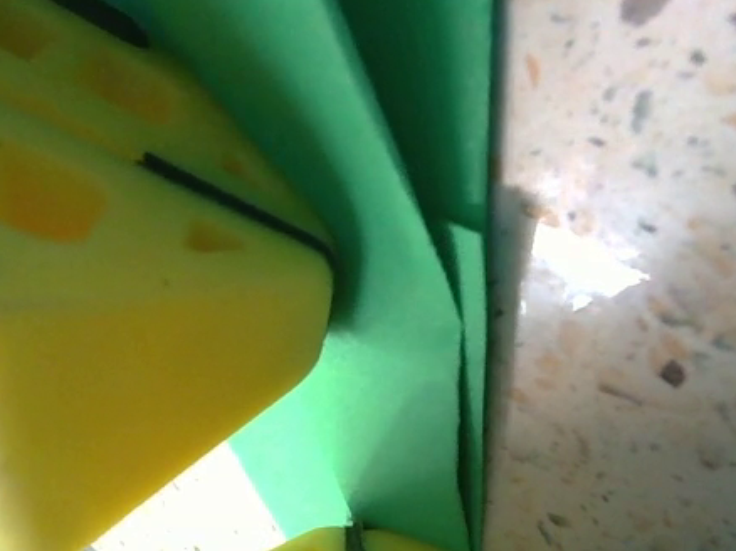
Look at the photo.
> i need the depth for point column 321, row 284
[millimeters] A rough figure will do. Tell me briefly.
64 millimetres, roughly.
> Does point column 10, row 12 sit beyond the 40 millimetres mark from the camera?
yes
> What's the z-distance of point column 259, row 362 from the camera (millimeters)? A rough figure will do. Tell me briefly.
Somewhere near 63 millimetres.
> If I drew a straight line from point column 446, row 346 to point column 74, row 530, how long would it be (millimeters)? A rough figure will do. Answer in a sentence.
I'd say 37 millimetres.
